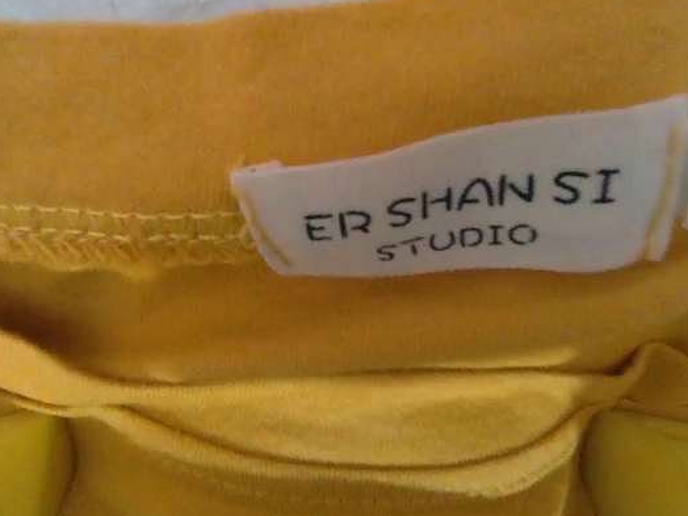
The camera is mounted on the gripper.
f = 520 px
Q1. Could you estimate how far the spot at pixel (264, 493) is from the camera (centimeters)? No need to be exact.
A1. Its depth is about 10cm.

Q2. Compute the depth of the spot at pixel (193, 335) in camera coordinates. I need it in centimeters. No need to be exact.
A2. 10cm or so.

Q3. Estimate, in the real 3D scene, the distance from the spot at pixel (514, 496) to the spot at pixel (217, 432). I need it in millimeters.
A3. Approximately 59mm.

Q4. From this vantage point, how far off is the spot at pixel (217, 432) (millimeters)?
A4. Maybe 101mm.

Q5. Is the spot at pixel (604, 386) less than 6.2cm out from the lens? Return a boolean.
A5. False

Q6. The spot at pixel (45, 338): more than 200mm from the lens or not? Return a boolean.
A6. False

